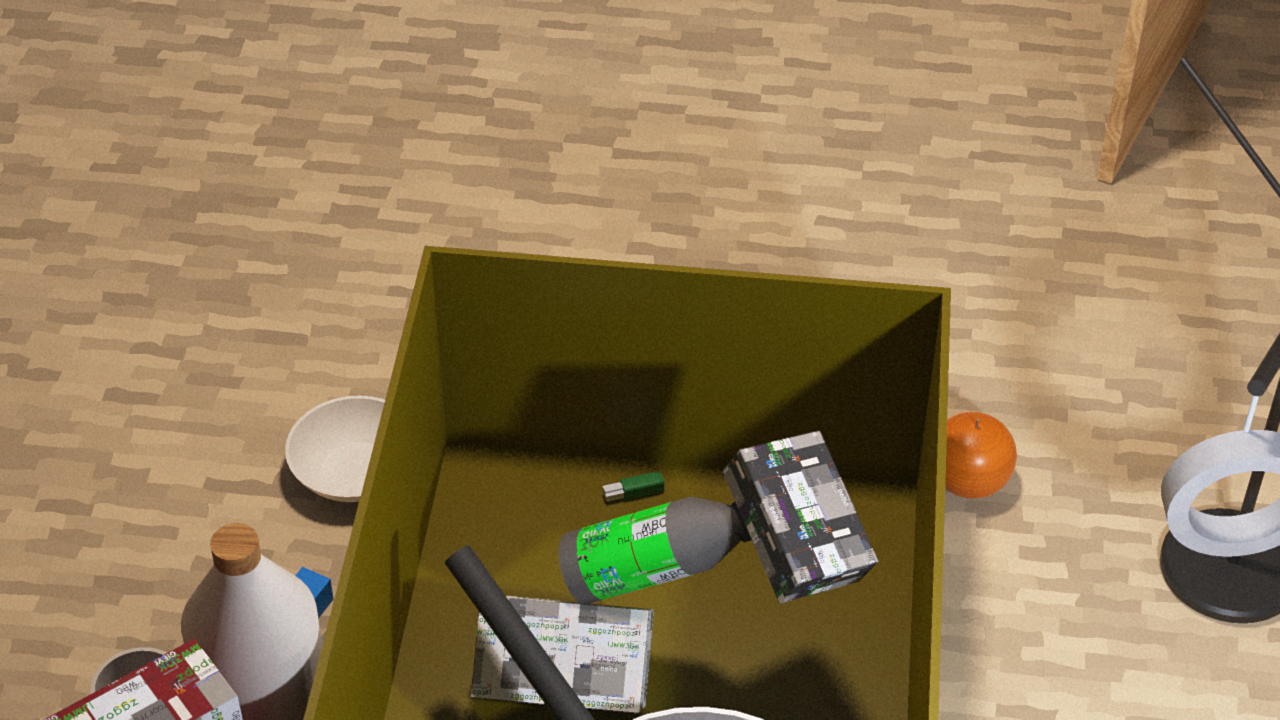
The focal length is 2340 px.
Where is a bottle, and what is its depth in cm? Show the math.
Position in the image: (649, 547)
Endpoints: (562, 572), (742, 521)
Span in the image = √((742 - 562)² + (572 - 521)²) = 187 px
Real span ≈ 13.8 cm
Depth = focal length × real span / span in the image = 2340 × 13.8 / 187 = 172.7 cm
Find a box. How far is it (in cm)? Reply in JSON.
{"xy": [577, 649], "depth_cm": 169.6}
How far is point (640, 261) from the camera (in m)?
2.090
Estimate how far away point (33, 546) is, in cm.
186.2
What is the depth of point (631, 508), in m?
1.888
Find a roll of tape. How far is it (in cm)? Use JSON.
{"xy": [1209, 469], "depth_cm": 155.5}
